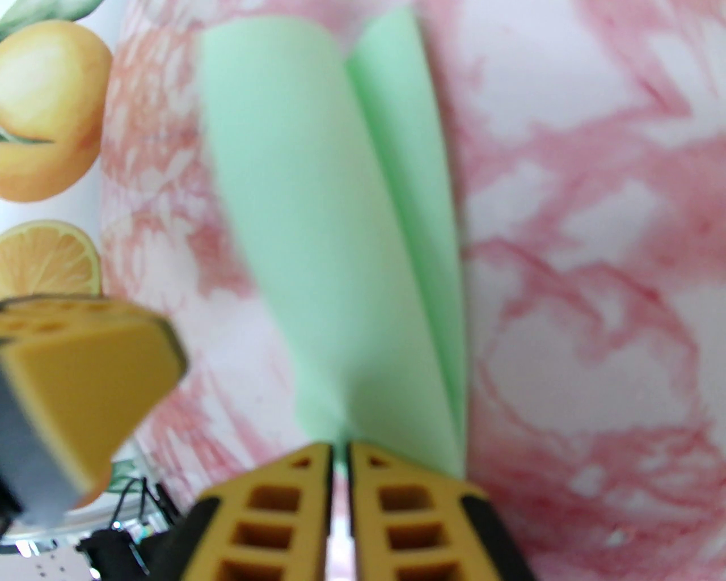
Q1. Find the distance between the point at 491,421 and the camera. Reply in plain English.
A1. From where the picture was taken, the point at 491,421 is about 7.0 cm away.

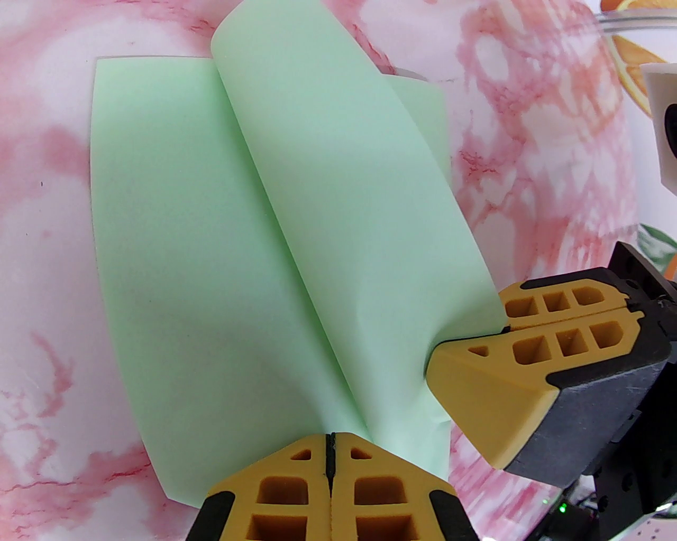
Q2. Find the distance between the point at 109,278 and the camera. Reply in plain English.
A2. From where the picture was taken, the point at 109,278 is about 6.1 cm away.

